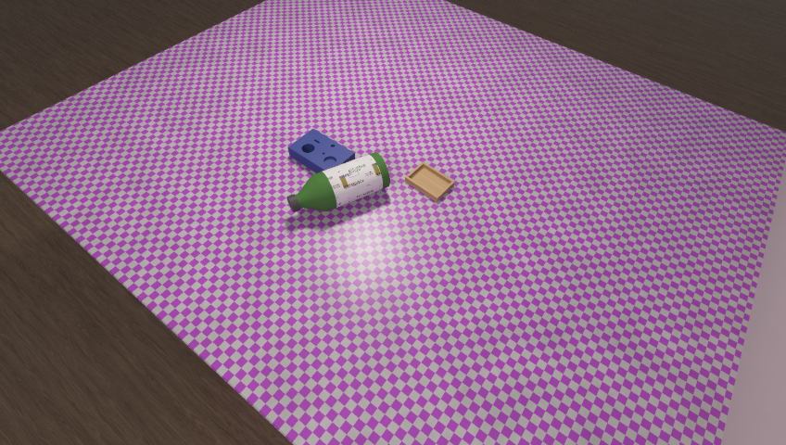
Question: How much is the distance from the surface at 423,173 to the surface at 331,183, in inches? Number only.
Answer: 7.7

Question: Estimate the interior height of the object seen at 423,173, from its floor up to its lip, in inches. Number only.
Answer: 0.3

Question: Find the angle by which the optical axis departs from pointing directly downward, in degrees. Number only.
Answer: 36

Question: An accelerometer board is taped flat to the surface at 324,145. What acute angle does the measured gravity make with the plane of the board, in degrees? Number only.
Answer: 90

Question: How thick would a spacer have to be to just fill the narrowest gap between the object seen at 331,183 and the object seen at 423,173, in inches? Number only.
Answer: 1.6

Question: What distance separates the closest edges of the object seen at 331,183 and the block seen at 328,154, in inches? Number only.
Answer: 0.4

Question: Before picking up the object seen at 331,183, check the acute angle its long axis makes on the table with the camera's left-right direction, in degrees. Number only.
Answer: 30

